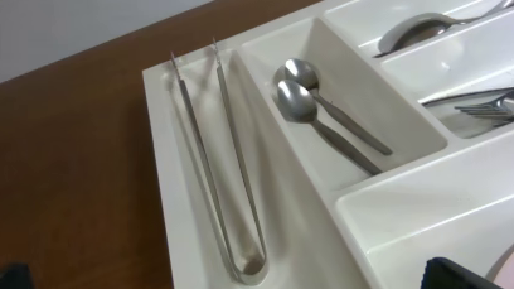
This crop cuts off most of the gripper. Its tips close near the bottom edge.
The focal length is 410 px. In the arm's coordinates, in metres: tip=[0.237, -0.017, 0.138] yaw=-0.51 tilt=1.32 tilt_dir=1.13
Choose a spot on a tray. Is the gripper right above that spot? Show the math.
Tray: pixel (479, 186)
Going straight down, the gripper lands: below the picture
Gap right in the picture: about 0.119 m
Gap up in the picture: about 0.116 m
Picture right, in the arm's axes = (cos(yaw), sin(yaw)) = (cos(-0.51), sin(-0.51)) = (0.873, -0.488)
Picture up, in the arm's axes = (-sin(yaw), cos(yaw)) = (0.488, 0.873)
Move = gap right * picture right + gap up * picture up = 0.119 * (0.873, -0.488) + 0.116 * (0.488, 0.873) = (0.160, 0.043) m
Target = tip + move = (0.237, -0.017) + (0.160, 0.043) = (0.397, 0.026) m
Distance to move = sqrt(0.160^2 + 0.043^2) = 0.166 m
Lined up (within 0.02 m)? 0.166 >= 0.02, so no
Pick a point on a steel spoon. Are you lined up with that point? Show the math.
Steel spoon: pixel (423, 27)
Going straight down, the gripper lands: below the picture
Gap right in the picture: about 0.151 m
Gap up in the picture: about 0.309 m
Picture right, in the arm's axes = (cos(yaw), sin(yaw)) = (cos(-0.51), sin(-0.51)) = (0.873, -0.488)
Picture up, in the arm's axes = (-sin(yaw), cos(yaw)) = (0.488, 0.873)
Move = gap right * picture right + gap up * picture up = 0.151 * (0.873, -0.488) + 0.309 * (0.488, 0.873) = (0.283, 0.196) m
Target = tip + move = (0.237, -0.017) + (0.283, 0.196) = (0.520, 0.179) m
Distance to move = sqrt(0.283^2 + 0.196^2) = 0.344 m
Lined up (within 0.02 m)? 0.344 >= 0.02, so no
